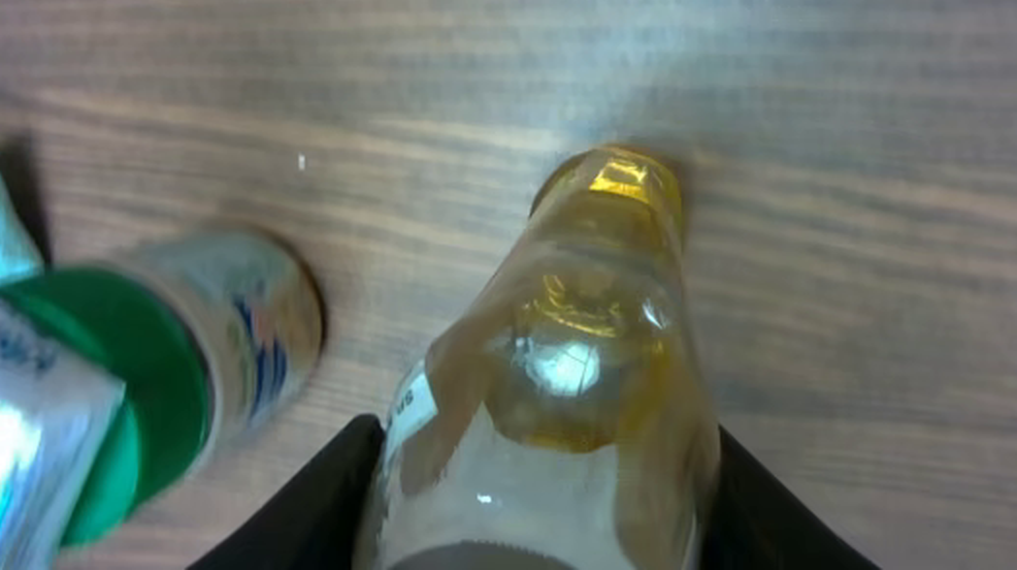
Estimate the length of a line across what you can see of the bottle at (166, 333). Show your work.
Physical size ≈ 6.1 cm
Endpoints: (143, 247), (201, 463)
Size in pixels = √((201 − 143)² + (463 − 247)²) = 224 px
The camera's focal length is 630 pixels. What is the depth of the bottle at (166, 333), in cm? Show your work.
Depth = focal length × physical size ÷ size in pixels = 630 × 6.1 ÷ 224 = 17.2 cm
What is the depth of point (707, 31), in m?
0.18
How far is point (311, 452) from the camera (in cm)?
23.1
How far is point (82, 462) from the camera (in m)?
0.13
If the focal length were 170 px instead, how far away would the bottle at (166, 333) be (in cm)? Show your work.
Depth = focal length × physical size ÷ size in pixels = 170 × 6.1 ÷ 224 = 4.6 cm
